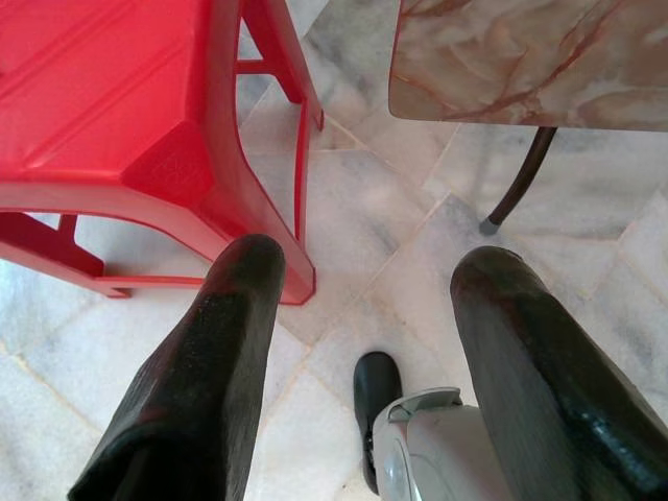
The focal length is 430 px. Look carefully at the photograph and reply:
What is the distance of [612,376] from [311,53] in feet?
2.572

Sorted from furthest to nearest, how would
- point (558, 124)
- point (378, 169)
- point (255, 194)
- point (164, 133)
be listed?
point (378, 169)
point (558, 124)
point (255, 194)
point (164, 133)

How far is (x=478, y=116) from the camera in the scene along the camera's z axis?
445 millimetres

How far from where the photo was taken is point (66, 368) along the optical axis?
0.658m

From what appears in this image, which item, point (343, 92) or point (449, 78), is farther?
point (343, 92)

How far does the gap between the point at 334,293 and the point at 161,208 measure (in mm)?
422

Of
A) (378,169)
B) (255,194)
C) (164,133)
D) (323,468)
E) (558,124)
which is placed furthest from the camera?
(378,169)

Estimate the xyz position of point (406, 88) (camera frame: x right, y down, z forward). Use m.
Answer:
(0.069, -0.159, 0.406)

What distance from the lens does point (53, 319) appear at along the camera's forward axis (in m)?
0.673

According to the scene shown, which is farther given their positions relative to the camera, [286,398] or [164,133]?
[286,398]

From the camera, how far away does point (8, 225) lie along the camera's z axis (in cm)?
40.2

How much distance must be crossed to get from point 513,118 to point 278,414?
0.515 meters

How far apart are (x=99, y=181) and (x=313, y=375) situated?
479 mm

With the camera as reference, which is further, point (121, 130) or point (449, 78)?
point (449, 78)

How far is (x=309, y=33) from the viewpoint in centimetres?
75.4

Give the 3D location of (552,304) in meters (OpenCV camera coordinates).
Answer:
(0.039, 0.009, 0.074)

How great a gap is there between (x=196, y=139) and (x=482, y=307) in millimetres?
212

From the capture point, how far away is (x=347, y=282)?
2.186 ft

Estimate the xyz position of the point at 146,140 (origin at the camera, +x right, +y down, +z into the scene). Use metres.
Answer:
(-0.106, -0.062, 0.233)

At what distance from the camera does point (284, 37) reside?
19.34 inches

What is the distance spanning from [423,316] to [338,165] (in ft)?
0.933

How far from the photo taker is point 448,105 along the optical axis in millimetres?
430

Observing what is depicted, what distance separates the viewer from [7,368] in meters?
0.662
